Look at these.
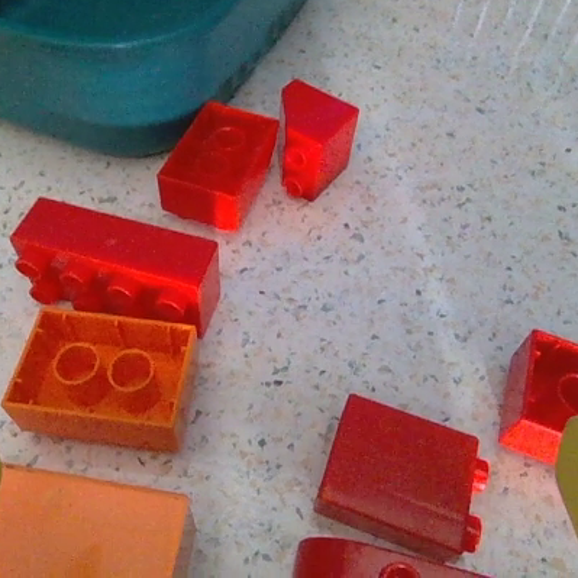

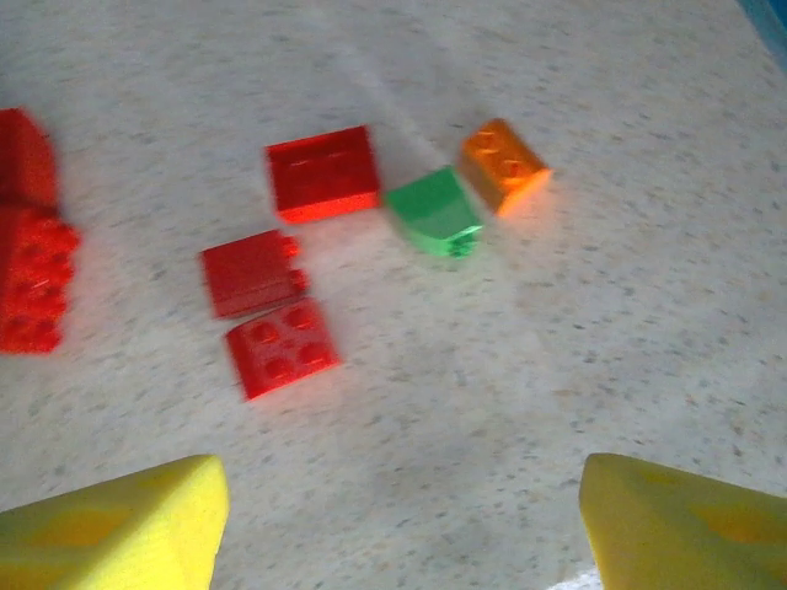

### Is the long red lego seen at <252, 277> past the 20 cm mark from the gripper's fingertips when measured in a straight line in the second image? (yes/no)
No

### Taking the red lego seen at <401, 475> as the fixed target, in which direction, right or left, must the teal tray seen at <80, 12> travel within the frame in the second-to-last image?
Right

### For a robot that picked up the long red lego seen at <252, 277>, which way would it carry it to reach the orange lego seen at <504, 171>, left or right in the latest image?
Right

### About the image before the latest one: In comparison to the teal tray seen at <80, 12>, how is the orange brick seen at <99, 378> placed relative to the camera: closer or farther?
Closer

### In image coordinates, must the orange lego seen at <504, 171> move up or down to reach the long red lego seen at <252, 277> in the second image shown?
Down

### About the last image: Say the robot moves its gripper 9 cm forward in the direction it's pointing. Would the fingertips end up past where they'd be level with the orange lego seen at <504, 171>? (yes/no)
No

